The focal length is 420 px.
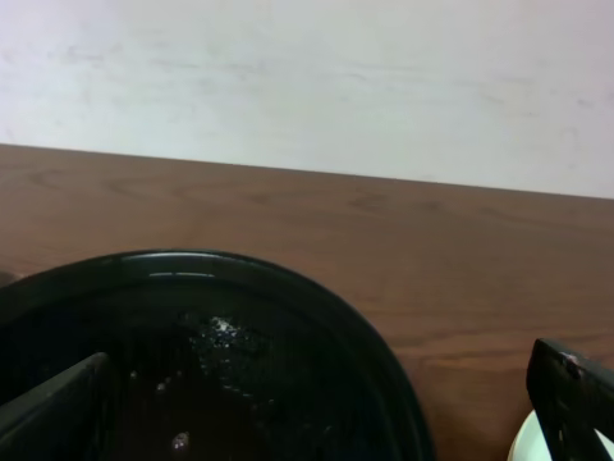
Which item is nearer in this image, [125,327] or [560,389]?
[560,389]

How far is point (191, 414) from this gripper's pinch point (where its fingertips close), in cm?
20.3

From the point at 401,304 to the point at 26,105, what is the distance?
0.612 m

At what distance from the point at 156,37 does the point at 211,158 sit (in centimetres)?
17.4

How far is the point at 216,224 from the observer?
0.471m

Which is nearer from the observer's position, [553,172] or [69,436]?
[69,436]

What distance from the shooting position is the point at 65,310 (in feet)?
1.096

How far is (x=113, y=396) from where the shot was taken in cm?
9.5

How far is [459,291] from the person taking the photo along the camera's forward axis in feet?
1.278

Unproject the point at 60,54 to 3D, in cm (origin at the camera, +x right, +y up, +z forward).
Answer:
(-34.0, 24.3, 57.0)

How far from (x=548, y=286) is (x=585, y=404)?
0.378 metres

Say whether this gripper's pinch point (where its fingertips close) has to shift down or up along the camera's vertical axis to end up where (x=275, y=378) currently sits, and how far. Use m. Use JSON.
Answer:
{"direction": "down", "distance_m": 0.070}

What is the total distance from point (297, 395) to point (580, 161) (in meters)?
0.524

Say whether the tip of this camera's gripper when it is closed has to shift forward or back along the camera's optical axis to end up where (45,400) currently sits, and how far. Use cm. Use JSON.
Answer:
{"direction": "back", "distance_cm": 2.2}

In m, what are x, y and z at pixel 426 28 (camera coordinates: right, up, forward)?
(0.147, 0.248, 0.505)

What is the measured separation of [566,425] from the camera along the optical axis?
3.24 inches

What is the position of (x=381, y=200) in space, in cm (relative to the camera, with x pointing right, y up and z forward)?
(9.8, 4.0, 54.6)

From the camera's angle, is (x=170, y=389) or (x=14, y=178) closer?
(x=170, y=389)

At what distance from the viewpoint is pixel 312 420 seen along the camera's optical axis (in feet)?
0.871

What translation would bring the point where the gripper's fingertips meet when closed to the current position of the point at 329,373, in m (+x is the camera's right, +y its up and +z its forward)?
(0.015, -0.067, 0.201)

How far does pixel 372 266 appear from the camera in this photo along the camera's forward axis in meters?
0.417

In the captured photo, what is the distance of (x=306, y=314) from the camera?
0.339m

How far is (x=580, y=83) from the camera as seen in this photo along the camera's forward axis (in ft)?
1.701

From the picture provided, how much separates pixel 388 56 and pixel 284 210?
237 mm

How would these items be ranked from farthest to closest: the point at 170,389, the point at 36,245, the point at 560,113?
the point at 560,113 → the point at 36,245 → the point at 170,389

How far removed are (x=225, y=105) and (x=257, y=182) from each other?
11.7 centimetres

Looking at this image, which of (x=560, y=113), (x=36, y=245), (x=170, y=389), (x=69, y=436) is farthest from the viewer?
(x=560, y=113)
